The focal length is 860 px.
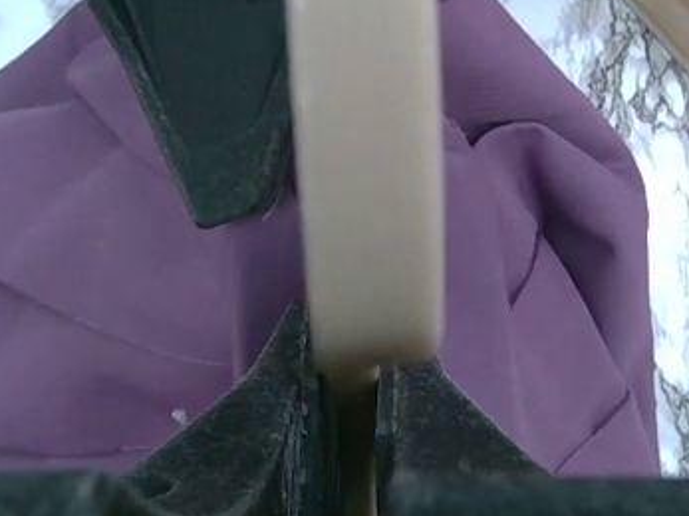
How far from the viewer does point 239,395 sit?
0.331 ft

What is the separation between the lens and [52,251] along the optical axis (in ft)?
1.002

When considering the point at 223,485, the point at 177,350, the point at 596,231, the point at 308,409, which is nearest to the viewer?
the point at 223,485

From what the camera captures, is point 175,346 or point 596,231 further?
point 596,231

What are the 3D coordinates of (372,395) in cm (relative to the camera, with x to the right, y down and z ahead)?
(0.3, 1.6, 9.9)

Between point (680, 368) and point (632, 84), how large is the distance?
142mm

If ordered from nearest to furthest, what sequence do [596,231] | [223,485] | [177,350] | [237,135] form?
[223,485] → [237,135] → [177,350] → [596,231]

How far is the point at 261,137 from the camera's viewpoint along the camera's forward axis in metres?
0.133

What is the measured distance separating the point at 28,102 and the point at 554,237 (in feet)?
0.692

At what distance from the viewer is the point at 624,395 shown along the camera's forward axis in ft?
1.026

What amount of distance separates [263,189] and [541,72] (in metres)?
0.243

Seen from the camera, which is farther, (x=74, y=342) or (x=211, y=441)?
(x=74, y=342)

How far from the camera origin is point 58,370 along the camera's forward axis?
11.67 inches

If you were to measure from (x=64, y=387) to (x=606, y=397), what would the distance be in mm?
188

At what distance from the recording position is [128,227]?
0.310 meters

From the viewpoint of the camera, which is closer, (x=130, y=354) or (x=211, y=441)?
(x=211, y=441)

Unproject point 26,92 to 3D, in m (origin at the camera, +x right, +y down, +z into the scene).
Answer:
(-0.123, -0.065, 0.339)

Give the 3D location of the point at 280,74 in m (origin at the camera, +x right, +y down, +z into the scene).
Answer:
(-0.009, -0.028, 0.130)

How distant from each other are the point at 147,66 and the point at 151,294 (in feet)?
0.577

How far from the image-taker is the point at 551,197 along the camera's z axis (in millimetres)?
336

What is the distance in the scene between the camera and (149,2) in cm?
13.2

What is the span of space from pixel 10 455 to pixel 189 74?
201 mm

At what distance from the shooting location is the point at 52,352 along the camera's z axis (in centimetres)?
29.8
